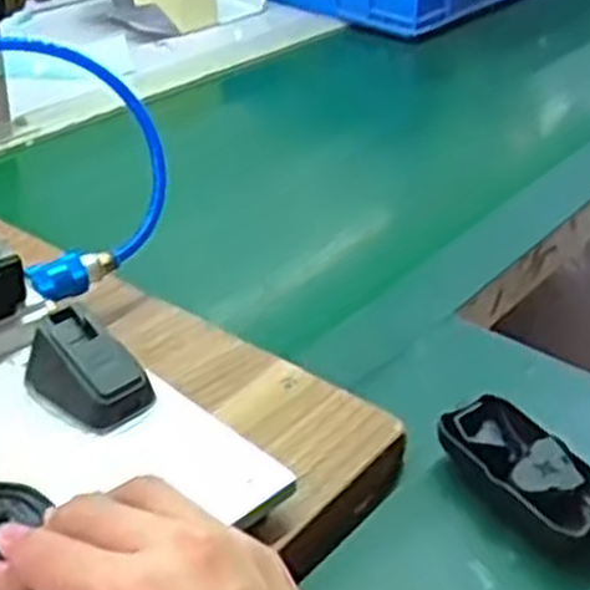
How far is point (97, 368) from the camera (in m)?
0.50
